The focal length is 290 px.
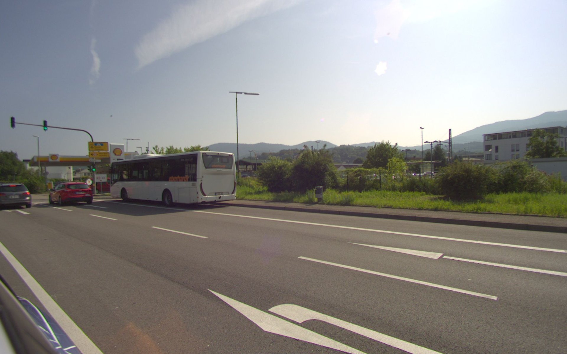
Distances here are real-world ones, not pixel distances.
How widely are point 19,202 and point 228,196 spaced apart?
39.1 feet

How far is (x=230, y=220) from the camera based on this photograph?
36.4 feet

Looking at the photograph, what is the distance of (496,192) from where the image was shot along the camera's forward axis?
14.1 m

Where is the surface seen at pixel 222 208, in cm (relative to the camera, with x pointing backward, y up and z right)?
(-1624, -173, -310)

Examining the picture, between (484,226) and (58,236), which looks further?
(484,226)

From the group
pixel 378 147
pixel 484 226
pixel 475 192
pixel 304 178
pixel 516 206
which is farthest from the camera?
pixel 378 147

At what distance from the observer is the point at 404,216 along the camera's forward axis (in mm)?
10567

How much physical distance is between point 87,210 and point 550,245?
19.1 meters

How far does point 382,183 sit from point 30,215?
19.1 meters

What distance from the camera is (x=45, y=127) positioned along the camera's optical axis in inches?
1057

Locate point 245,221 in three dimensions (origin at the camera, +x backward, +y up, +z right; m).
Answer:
(-10.76, -1.63, -1.21)

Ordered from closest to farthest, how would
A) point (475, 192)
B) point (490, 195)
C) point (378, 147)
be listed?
point (475, 192)
point (490, 195)
point (378, 147)

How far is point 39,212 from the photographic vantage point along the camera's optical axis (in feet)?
49.8

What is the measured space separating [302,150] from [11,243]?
1427 cm

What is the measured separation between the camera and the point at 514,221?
8.78 meters

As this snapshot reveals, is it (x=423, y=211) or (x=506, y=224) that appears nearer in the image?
(x=506, y=224)

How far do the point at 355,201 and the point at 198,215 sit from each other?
7276 millimetres

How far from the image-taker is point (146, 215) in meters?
13.4

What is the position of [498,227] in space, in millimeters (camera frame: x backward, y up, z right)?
(-8716, -1490, 6474)

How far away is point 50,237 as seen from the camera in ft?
26.4

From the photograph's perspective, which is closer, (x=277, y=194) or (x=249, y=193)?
(x=277, y=194)

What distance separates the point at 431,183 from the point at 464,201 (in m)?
1.79

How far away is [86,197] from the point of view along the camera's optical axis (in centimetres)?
1832
